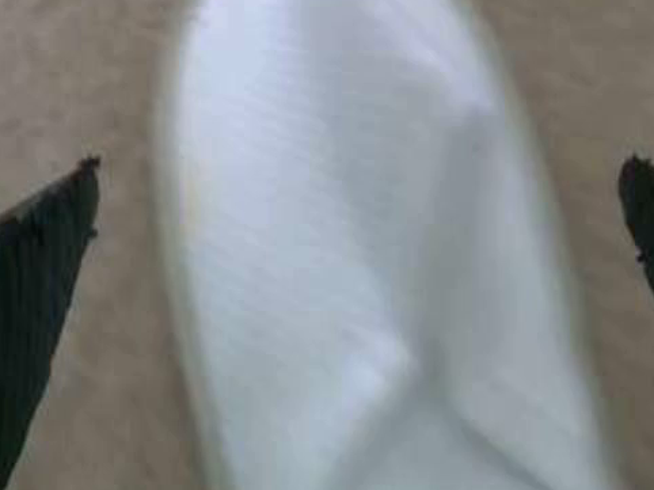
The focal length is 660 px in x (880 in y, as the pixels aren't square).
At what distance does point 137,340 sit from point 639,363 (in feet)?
0.42

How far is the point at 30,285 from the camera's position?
0.10 m

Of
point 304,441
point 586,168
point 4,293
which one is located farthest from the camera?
point 586,168

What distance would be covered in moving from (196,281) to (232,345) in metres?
0.02

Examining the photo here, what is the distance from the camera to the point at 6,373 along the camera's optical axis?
0.09 metres

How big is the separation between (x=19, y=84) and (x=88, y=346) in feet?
0.28

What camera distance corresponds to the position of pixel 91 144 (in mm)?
204

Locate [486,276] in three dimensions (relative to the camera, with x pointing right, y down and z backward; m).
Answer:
(0.040, 0.006, -0.165)

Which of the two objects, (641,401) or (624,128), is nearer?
(641,401)

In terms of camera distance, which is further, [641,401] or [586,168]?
[586,168]

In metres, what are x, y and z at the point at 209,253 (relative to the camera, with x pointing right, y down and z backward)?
(-0.031, 0.001, -0.172)

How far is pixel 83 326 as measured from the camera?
179mm

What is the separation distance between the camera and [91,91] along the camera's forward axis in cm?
21.3

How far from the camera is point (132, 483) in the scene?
0.16 meters

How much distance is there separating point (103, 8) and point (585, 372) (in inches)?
7.10

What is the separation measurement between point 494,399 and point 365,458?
3.2 cm

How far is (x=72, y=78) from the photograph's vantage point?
8.50 inches

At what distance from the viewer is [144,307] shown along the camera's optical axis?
0.588 ft

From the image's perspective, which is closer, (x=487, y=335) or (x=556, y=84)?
(x=487, y=335)

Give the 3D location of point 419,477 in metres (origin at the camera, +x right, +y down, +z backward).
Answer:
(0.020, 0.039, -0.148)

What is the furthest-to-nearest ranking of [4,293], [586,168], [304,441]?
1. [586,168]
2. [304,441]
3. [4,293]

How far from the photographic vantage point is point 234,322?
0.17m
